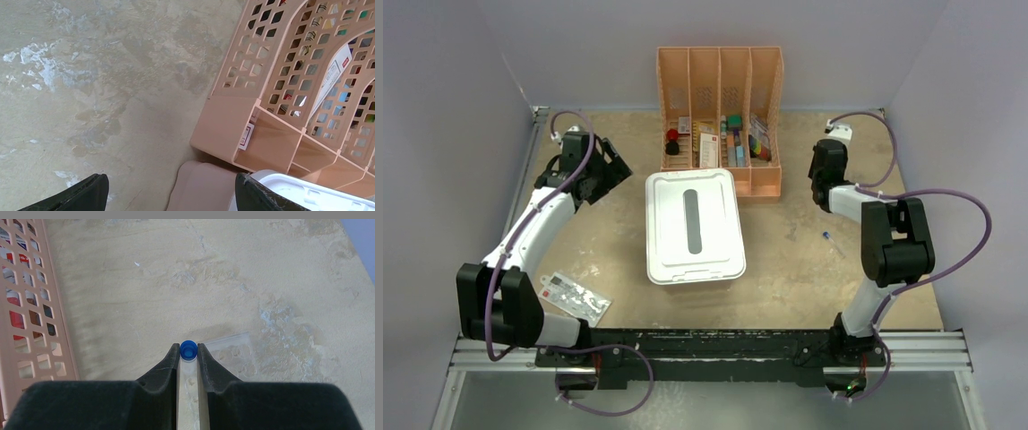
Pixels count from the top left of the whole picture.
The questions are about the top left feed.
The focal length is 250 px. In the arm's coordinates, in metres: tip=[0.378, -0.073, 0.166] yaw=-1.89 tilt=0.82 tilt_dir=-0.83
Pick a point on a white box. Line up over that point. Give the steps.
White box: at (324, 200)
Going straight down, the gripper lands at: (112, 141)
Offset right in the image ~ 0.148 m
Offset up in the image ~ -0.040 m
Image right, in the arm's axes = (cos(yaw), sin(yaw)) = (cos(-1.89), sin(-1.89)) = (-0.314, -0.949)
Image up, in the arm's axes = (-sin(yaw), cos(yaw)) = (0.949, -0.314)
Move = offset right * image right + offset up * image up = 0.148 * (-0.314, -0.949) + (-0.040) * (0.949, -0.314) = (-0.084, -0.128) m
New position = tip + move = (0.378, -0.073) + (-0.084, -0.128) = (0.294, -0.201) m
Distance to move = sqrt((-0.084)**2 + (-0.128)**2) = 0.153 m
Lined up to begin with (within 0.02 m)? 0.153 >= 0.02, so no
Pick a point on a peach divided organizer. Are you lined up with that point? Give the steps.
Peach divided organizer: at (308, 80)
Going straight down, the gripper lands at: (112, 141)
Offset right in the image ~ 0.228 m
Offset up in the image ~ 0.071 m
Image right, in the arm's axes = (cos(yaw), sin(yaw)) = (cos(-1.89), sin(-1.89)) = (-0.314, -0.949)
Image up, in the arm's axes = (-sin(yaw), cos(yaw)) = (0.949, -0.314)
Move = offset right * image right + offset up * image up = 0.228 * (-0.314, -0.949) + 0.071 * (0.949, -0.314) = (-0.004, -0.239) m
New position = tip + move = (0.378, -0.073) + (-0.004, -0.239) = (0.374, -0.312) m
Distance to move = sqrt((-0.004)**2 + (-0.239)**2) = 0.239 m
Lined up (within 0.02 m)? 0.239 >= 0.02, so no
